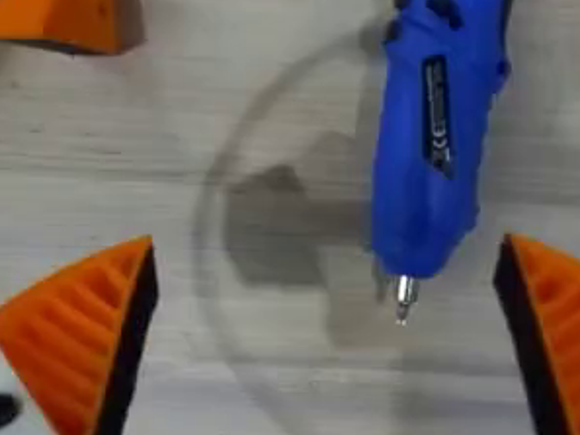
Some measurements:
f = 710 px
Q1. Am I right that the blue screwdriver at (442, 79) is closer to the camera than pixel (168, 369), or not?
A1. Yes

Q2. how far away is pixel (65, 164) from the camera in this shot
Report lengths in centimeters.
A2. 35.3 centimeters

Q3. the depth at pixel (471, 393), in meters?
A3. 0.356 meters

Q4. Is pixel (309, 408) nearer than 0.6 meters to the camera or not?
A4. Yes

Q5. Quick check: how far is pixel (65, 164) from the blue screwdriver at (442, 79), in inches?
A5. 7.3 inches

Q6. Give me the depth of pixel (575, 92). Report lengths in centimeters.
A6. 32.9 centimeters

